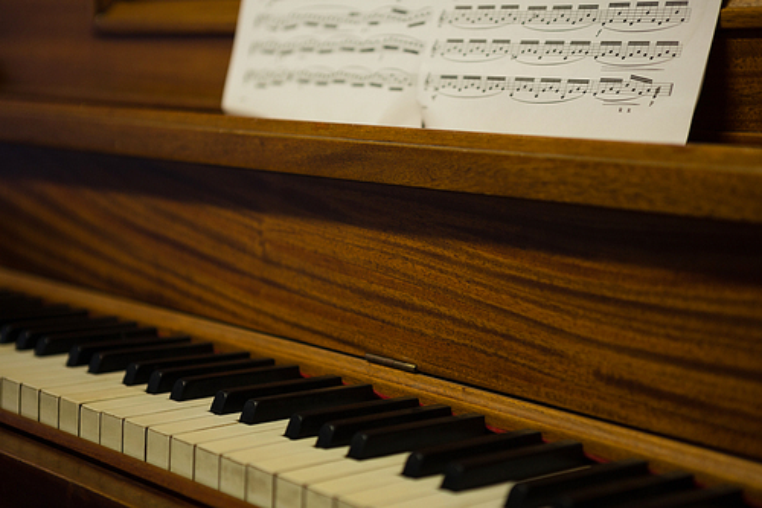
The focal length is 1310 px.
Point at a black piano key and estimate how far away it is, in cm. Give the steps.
Position in the image: (572, 482)
Opposite edges: (506, 501), (646, 462)
Size in the image = sqrt((646 - 506)^2 + (501 - 462)^2) = 145 px
True size ≈ 8.2 cm
Depth = focal length * true size / size in the image = 1310 * 8.2 / 145 = 74.1 cm
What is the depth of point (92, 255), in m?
1.171
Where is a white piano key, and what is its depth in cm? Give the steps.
Position in the image: (116, 408)
Opposite edges: (80, 424), (209, 400)
Size in the image = sqrt((209 - 80)^2 + (424 - 400)^2) = 131 px
True size ≈ 8.8 cm
Depth = focal length * true size / size in the image = 1310 * 8.8 / 131 = 88.0 cm
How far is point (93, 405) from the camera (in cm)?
88.1
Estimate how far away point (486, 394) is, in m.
0.868
